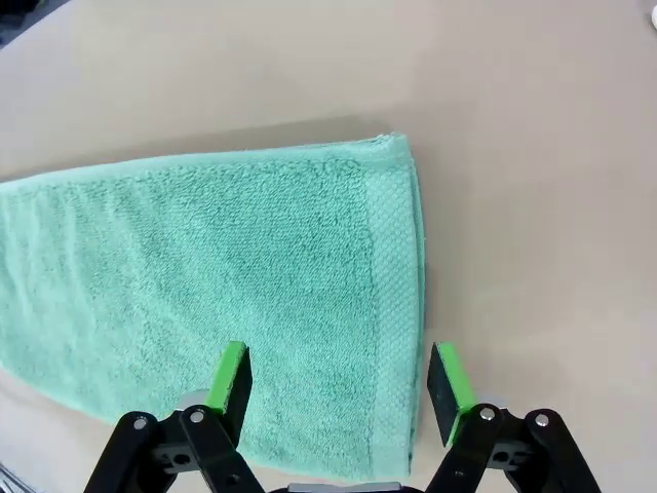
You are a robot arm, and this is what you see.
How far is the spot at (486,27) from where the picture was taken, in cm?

Looks like 11.8 cm.

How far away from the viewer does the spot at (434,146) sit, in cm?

Looks like 13.7 cm.

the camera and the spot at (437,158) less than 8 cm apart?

nope

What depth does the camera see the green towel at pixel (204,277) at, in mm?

168 mm from the camera.

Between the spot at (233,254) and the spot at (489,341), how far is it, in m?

I'd say 0.121 m.

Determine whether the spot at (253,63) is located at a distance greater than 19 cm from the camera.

nope

